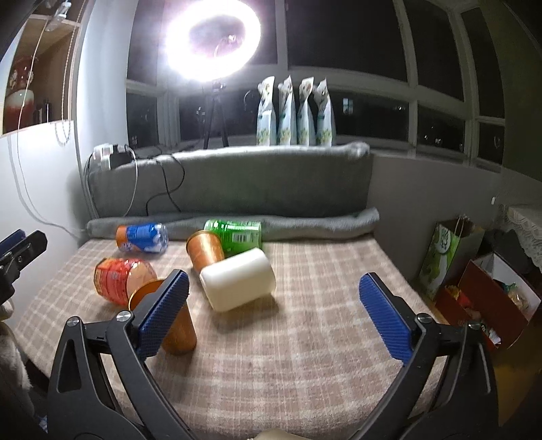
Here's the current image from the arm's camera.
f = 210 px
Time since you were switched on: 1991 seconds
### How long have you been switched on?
1991 seconds

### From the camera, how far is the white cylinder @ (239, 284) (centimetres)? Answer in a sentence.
The white cylinder @ (239, 284) sits about 26.5 centimetres away.

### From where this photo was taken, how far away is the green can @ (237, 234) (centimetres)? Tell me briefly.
About 40.5 centimetres from the camera.

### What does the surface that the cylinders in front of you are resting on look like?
They are on a flat, pale surface with dark speckles.

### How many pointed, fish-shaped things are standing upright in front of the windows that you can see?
Three

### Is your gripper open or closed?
Your gripper is open.

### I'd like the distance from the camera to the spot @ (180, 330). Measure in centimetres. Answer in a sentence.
It's 19.2 centimetres away.

